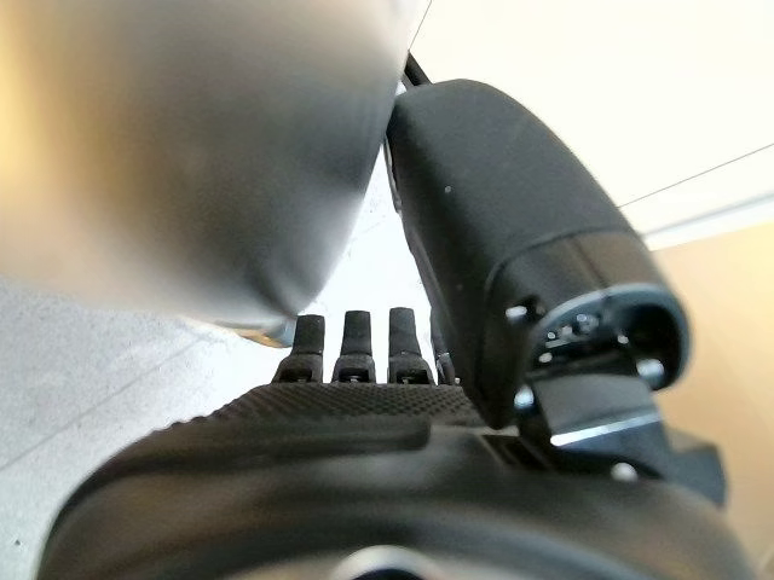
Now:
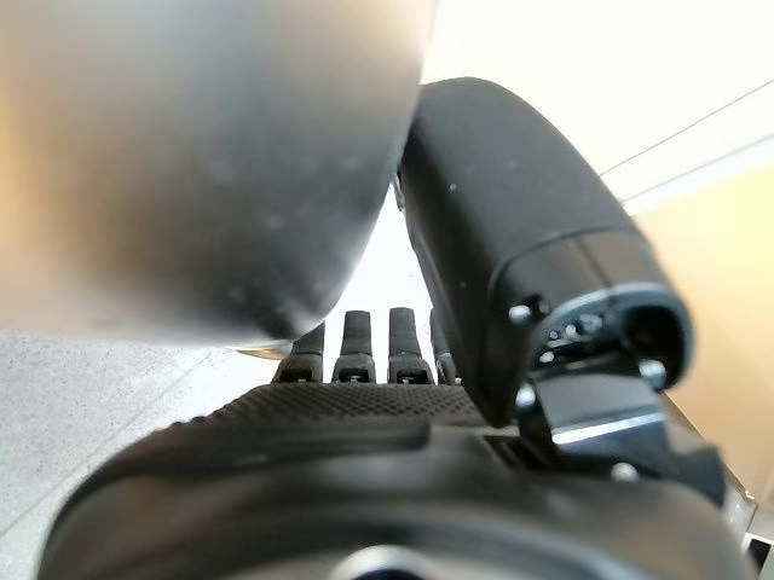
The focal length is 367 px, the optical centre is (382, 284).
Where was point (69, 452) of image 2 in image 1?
[63, 408]
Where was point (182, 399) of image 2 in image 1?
[177, 373]
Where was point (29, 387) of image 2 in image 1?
[34, 340]
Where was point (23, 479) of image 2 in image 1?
[16, 428]
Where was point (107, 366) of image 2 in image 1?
[110, 330]
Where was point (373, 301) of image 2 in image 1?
[376, 301]
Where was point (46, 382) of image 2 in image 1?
[51, 337]
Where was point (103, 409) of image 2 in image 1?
[101, 371]
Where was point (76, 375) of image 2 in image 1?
[80, 334]
